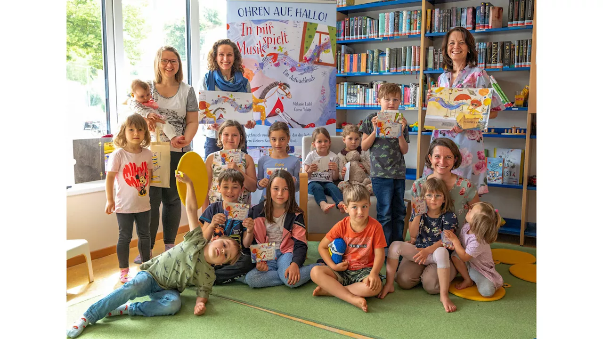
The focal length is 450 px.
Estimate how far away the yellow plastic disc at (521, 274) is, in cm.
307.2
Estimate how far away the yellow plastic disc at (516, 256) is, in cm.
343.9
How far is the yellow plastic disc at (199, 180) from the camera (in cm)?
270.5
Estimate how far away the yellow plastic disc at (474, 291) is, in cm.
263.3
